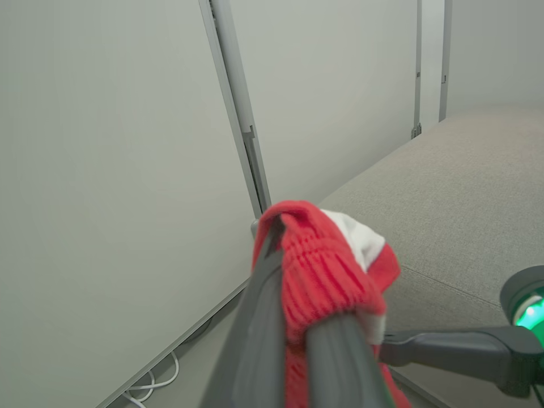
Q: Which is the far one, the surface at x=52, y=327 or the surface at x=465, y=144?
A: surface at x=465, y=144
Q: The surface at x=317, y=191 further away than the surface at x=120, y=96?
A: yep
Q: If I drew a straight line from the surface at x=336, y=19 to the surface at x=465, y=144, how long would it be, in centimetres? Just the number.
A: 54.8
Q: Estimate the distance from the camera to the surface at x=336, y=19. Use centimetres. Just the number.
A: 82.8
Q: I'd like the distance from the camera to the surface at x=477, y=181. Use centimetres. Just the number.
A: 49.8
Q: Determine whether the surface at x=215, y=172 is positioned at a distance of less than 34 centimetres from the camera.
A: nope
